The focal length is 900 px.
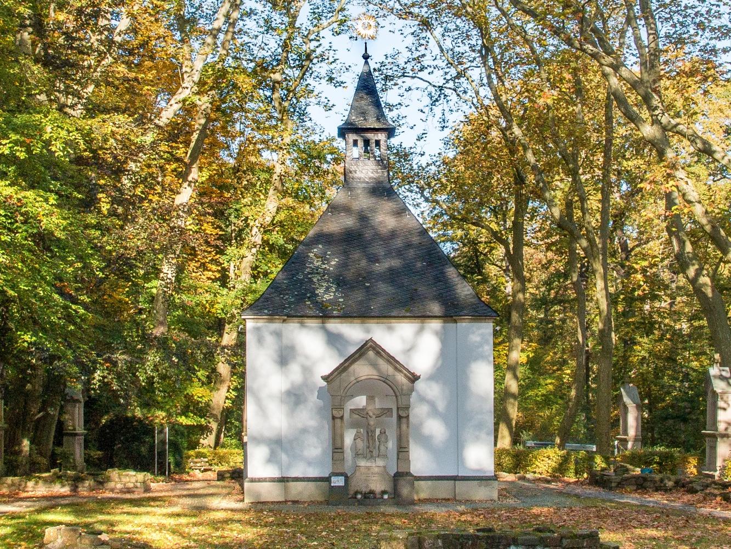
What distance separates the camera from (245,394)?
68.6ft

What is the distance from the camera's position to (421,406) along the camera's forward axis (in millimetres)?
20656

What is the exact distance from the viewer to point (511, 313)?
3000cm

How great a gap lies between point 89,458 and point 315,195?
11396mm

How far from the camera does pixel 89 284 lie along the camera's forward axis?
22.2 metres

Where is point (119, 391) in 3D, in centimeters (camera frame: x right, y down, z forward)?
(-570, 270, 2084)

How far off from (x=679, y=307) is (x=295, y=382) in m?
23.9

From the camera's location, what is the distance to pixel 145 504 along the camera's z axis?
19156 millimetres

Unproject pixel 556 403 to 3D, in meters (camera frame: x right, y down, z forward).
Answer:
(9.38, 6.35, 44.16)

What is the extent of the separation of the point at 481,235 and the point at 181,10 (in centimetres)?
1534

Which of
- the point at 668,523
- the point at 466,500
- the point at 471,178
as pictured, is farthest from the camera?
the point at 471,178

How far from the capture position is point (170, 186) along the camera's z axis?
88.3 ft

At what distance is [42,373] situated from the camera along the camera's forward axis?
21.7 meters

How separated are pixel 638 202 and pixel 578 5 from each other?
52.3 feet

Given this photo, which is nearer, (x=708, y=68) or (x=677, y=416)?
(x=708, y=68)

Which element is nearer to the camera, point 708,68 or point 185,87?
point 708,68

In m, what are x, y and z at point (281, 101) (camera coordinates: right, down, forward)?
(-2.94, -6.04, 31.48)

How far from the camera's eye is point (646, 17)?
1809cm

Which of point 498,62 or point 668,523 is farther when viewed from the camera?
point 498,62

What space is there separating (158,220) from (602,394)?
42.9 ft

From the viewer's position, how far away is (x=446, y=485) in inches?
798

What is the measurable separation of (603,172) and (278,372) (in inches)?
460

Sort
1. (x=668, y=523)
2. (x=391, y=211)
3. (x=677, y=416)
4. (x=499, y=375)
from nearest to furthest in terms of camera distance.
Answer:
(x=668, y=523)
(x=391, y=211)
(x=677, y=416)
(x=499, y=375)
